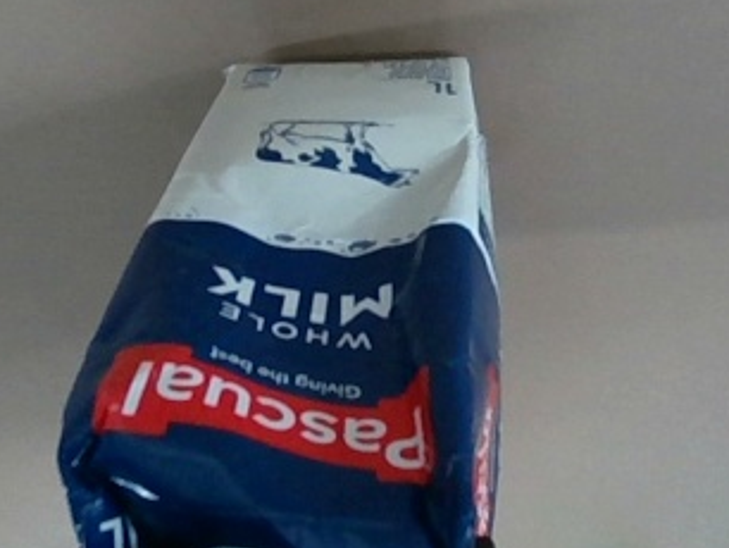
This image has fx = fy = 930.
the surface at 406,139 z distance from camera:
228 mm.
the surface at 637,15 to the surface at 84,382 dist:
206 mm.
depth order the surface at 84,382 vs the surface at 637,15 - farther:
The surface at 637,15.
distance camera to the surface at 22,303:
362 mm.
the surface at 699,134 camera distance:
297 mm.
